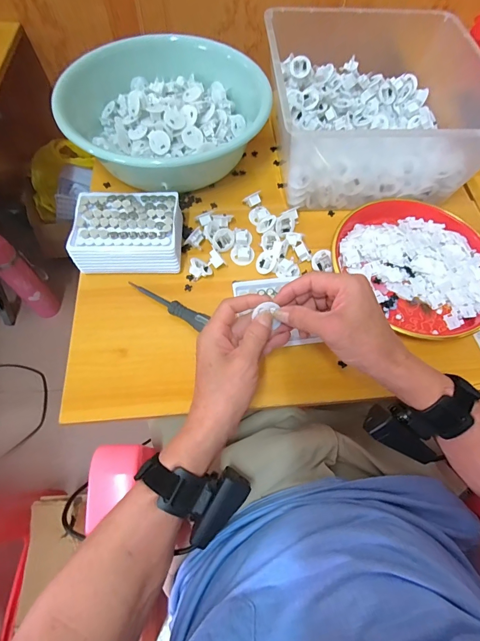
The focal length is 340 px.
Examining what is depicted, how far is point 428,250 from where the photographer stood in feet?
1.535

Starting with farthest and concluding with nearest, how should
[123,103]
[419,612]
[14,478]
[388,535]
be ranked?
[14,478]
[123,103]
[388,535]
[419,612]

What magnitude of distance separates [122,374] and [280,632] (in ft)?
0.906

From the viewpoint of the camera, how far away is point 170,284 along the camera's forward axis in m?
0.449

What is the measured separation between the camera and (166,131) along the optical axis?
49.7cm

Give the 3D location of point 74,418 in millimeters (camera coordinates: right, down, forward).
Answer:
(-176, 104, 366)

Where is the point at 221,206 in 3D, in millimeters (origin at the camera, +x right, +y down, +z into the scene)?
(-27, -168, 508)

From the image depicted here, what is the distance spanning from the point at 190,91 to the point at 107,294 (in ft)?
1.122

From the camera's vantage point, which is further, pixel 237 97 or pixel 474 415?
pixel 237 97

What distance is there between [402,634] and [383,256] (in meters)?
0.388

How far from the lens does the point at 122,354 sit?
0.409 metres

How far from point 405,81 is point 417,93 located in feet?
0.092

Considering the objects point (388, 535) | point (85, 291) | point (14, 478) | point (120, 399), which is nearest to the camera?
point (388, 535)

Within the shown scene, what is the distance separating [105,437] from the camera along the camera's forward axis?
900 millimetres

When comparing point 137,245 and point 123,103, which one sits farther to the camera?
point 123,103

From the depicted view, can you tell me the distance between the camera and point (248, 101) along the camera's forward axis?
1.736 ft

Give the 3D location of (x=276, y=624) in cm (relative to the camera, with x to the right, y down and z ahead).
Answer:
(2.6, 21.1, 23.9)

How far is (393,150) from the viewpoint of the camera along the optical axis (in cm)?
53.8

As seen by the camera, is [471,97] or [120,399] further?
[471,97]

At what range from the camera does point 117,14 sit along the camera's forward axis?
2.212ft

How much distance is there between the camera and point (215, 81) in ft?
1.798

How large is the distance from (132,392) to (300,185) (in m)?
0.340

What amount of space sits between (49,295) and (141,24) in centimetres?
62.3
